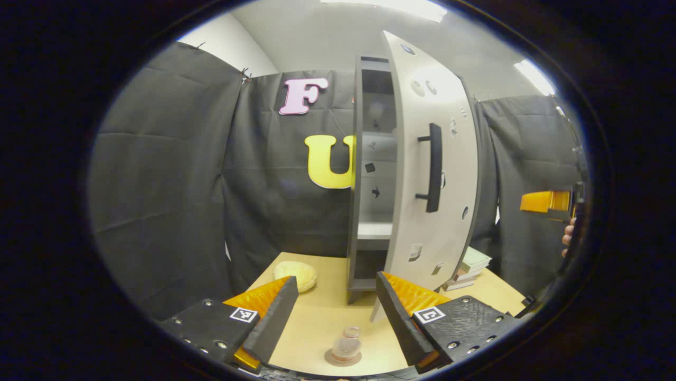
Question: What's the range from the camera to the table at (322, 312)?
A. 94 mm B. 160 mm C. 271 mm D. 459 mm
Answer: D

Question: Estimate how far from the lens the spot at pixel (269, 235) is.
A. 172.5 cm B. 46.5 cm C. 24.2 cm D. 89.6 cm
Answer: D

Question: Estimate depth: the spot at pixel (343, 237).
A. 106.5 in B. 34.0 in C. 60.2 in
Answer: B

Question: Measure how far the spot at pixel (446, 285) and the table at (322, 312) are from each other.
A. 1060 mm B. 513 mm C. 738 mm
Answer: B

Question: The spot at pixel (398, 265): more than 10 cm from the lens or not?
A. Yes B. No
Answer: A

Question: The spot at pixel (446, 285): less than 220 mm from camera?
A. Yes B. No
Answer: B

